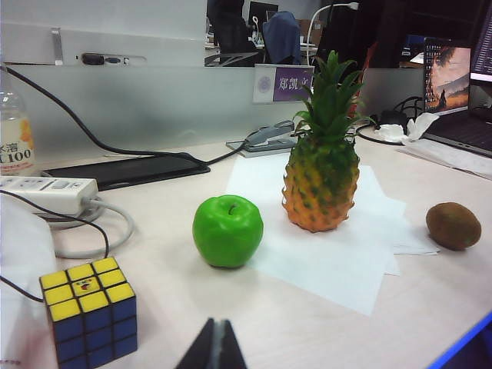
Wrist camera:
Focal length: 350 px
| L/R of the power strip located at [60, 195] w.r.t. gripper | left |
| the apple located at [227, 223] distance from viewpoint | 36.1 centimetres |
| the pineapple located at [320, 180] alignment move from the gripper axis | right 9.1 centimetres, down 12.8 centimetres |
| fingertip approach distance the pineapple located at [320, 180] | 32.4 centimetres |
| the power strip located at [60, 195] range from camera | 42.8 centimetres |
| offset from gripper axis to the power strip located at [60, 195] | left 22.8 centimetres, down 13.9 centimetres |
